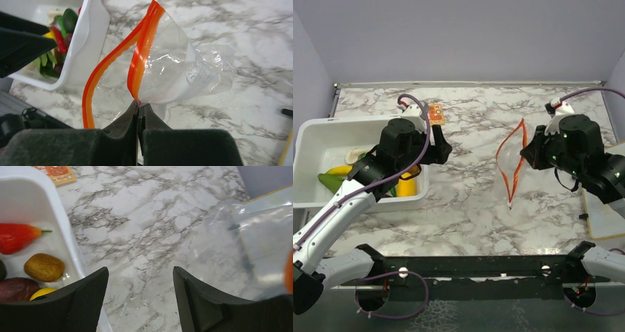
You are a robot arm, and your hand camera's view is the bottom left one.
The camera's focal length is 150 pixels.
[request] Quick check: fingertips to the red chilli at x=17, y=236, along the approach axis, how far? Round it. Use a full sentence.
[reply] Depth-wise, along the approach, the red chilli at x=17, y=236 lies in front of the fingers by 11 cm.
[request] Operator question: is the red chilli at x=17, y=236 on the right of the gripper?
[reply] No.
